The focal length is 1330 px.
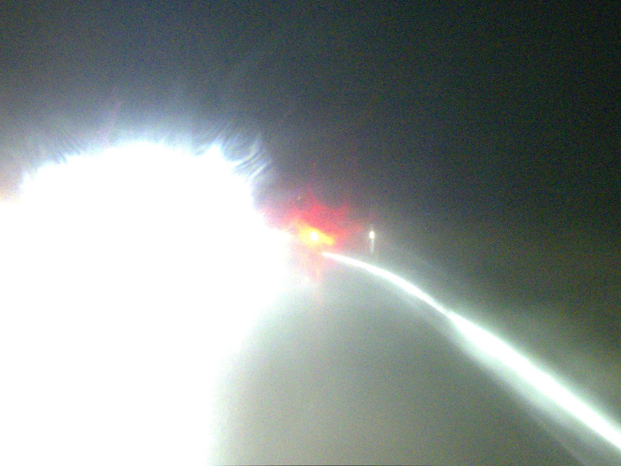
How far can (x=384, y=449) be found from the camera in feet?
28.6

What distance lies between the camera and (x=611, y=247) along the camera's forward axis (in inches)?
1123

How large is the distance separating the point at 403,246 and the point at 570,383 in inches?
1126

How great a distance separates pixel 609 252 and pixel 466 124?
21.8m

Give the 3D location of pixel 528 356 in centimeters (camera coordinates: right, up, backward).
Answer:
(221, -124, -1349)

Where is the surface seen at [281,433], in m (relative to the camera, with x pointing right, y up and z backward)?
(-0.20, -1.38, -9.26)

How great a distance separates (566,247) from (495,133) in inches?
717

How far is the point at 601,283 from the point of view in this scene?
23.7 m

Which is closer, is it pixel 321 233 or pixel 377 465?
pixel 377 465

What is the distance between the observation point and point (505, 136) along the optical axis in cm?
4259

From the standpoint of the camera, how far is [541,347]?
12960 millimetres

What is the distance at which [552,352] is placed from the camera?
12434 millimetres

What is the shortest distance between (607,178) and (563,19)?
13.1 feet

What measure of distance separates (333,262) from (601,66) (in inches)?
336

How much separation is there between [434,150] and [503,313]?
3378cm

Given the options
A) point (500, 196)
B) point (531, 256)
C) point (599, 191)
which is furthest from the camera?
point (500, 196)

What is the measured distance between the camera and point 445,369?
42.8 ft

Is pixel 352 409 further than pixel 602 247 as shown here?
No

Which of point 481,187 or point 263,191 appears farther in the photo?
point 481,187

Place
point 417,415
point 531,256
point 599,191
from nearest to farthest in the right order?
point 417,415 < point 531,256 < point 599,191

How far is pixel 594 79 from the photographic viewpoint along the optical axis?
30915 mm

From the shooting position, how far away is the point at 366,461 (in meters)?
8.18

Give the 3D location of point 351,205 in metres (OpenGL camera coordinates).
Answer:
(0.77, 0.52, -25.26)
